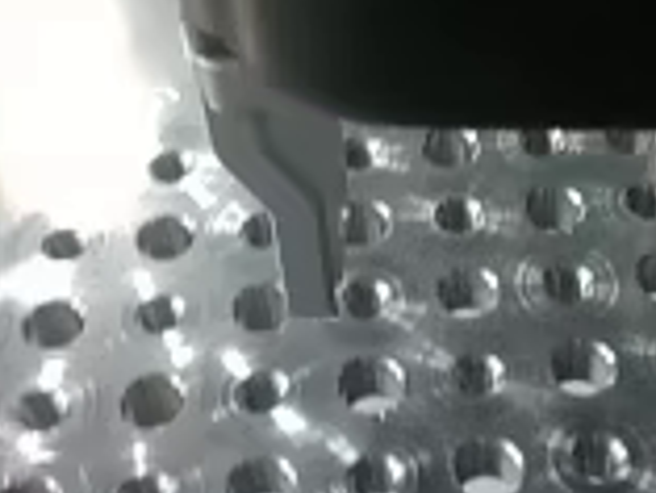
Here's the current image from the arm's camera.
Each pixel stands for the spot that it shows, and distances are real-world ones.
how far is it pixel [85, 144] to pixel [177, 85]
Around 1.8 centimeters.
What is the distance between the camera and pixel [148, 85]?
It's 20.9 centimeters away.
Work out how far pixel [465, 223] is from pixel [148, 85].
Estimated: 5.9 centimeters.
